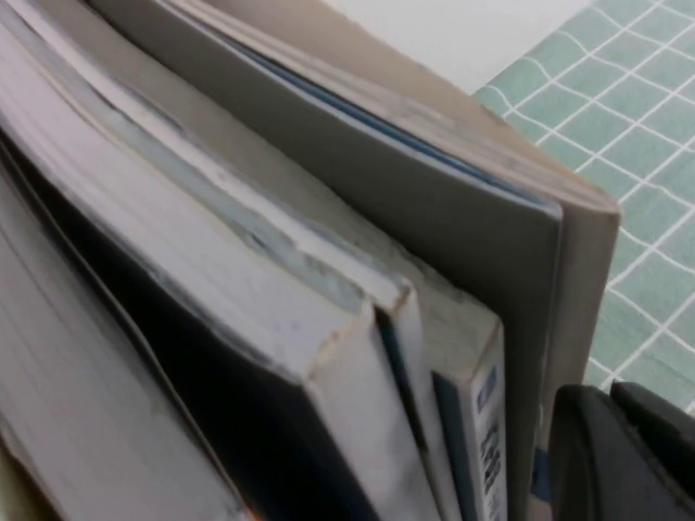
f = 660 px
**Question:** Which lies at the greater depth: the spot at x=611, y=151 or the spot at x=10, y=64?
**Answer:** The spot at x=611, y=151.

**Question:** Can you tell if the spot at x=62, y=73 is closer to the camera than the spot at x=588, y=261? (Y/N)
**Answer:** N.

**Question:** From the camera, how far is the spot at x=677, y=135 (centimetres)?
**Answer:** 52.8 cm.

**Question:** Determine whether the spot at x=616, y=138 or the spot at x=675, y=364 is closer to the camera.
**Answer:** The spot at x=675, y=364.

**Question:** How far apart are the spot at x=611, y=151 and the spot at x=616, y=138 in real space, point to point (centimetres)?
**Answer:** 1.4 cm.

